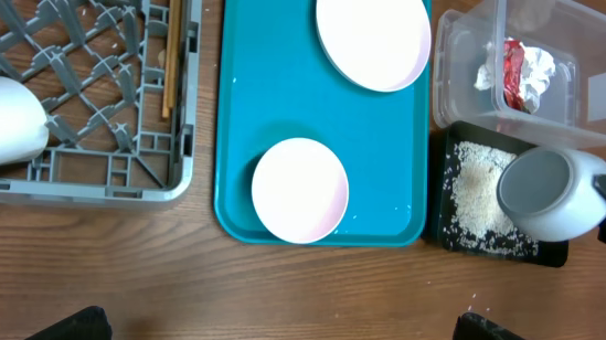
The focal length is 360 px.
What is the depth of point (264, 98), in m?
0.451
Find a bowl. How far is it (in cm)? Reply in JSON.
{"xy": [299, 180], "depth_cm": 43.7}
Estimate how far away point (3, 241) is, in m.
0.352
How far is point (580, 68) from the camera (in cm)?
64.2
